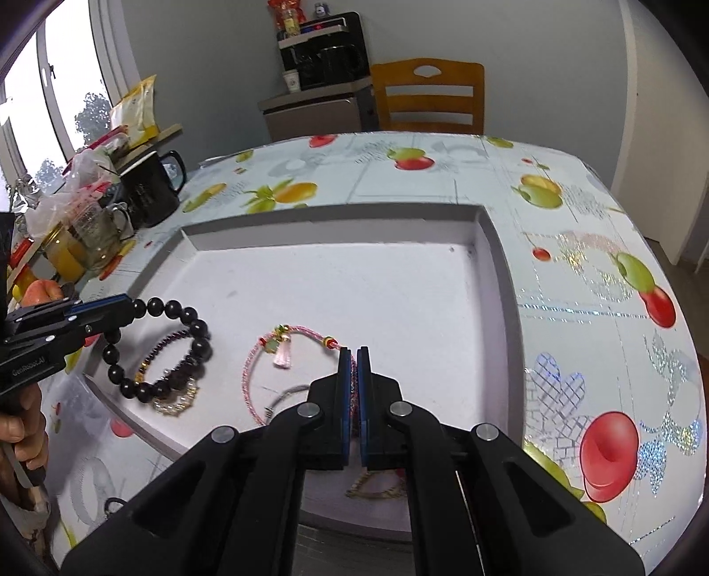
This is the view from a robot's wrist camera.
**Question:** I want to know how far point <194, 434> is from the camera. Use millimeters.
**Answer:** Roughly 133 millimeters.

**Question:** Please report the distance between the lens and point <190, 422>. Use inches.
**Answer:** Around 5.5 inches.

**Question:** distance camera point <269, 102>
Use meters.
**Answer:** It's about 0.869 meters away.

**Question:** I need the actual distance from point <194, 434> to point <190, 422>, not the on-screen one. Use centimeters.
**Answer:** Somewhere around 0.9 centimeters.

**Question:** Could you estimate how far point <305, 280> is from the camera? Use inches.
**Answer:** The depth is 8.0 inches.

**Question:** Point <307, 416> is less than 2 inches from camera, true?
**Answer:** no

